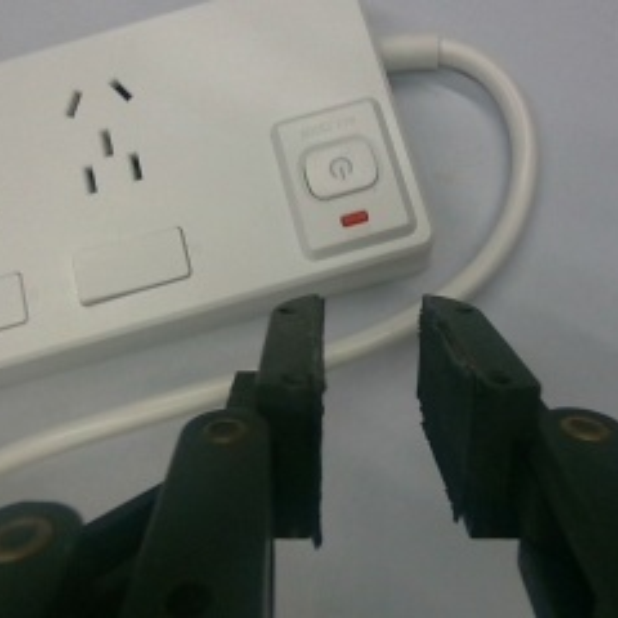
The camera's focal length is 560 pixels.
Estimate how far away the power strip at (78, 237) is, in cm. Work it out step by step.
Real size ≈ 8.7 cm
Edge pixels: (29, 58), (109, 351)
Apparent size = sqrt((109 - 29)^2 + (351 - 58)^2) = 304 px
Distance from the camera = focal length * real size / apparent size = 560 * 8.7 / 304 = 16.0 cm
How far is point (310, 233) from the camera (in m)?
0.141
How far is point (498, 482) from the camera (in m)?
0.076
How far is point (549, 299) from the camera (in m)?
0.159
